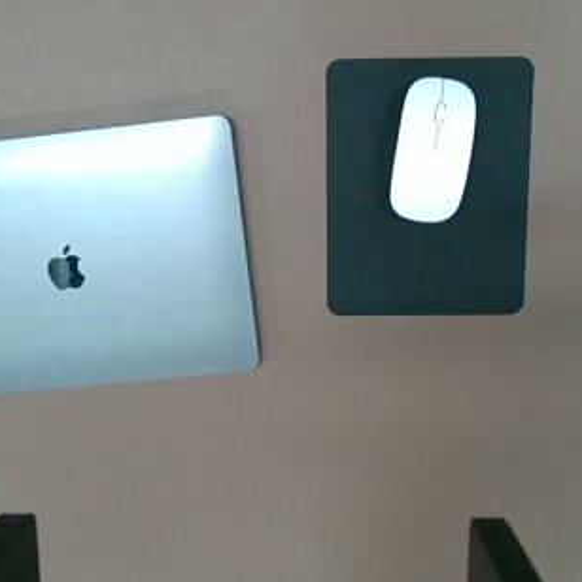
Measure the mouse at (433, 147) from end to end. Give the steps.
Physical span ≈ 11.2 cm
Endpoints: (422, 222), (444, 79)
Span in the image = √((444 - 422)² + (222 - 79)²) = 145 px
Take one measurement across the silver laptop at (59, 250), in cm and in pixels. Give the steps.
Physical span ≈ 21.1 cm
Endpoints: (46, 137), (76, 386)
Span in the image = √((76 - 46)² + (386 - 137)²) = 251 px
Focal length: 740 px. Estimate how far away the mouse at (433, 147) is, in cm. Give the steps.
Depth = focal length × physical span / span in the image = 740 × 11.2 / 145 = 57.2 cm
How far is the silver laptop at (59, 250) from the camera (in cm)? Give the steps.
Depth = focal length × physical span / span in the image = 740 × 21.1 / 251 = 62.2 cm
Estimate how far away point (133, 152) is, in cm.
58.9
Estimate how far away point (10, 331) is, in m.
0.622
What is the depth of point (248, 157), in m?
0.598
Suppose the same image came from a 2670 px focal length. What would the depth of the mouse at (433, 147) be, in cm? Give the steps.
Depth = focal length × physical span / span in the image = 2670 × 11.2 / 145 = 206.2 cm
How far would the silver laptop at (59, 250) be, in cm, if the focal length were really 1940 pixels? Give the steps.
Depth = focal length × physical span / span in the image = 1940 × 21.1 / 251 = 163.1 cm
